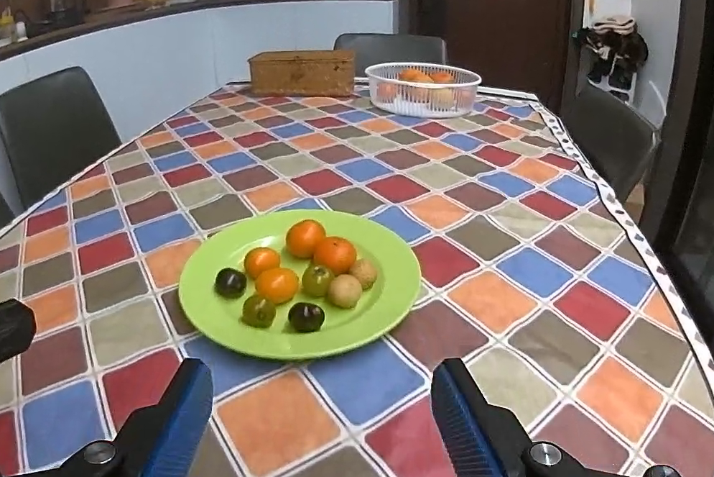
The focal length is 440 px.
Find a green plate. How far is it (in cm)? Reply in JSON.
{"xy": [385, 303], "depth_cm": 37.1}
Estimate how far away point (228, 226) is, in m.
0.515
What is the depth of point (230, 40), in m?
2.001
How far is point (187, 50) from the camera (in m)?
1.789
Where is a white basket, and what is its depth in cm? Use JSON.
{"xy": [416, 99], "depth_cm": 86.2}
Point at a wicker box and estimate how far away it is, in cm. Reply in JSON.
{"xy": [325, 73], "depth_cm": 100.5}
